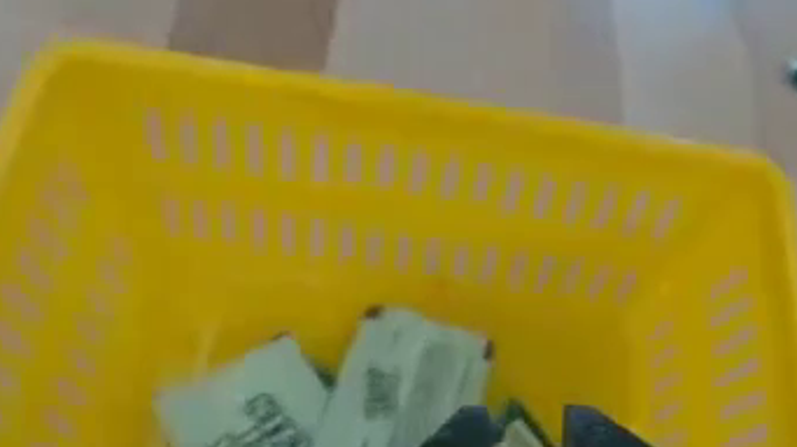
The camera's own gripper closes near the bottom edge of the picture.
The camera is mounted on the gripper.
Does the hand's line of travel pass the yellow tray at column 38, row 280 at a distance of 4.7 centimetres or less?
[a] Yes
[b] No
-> b
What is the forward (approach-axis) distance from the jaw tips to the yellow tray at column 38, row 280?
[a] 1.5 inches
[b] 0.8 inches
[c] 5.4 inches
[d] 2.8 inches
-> a
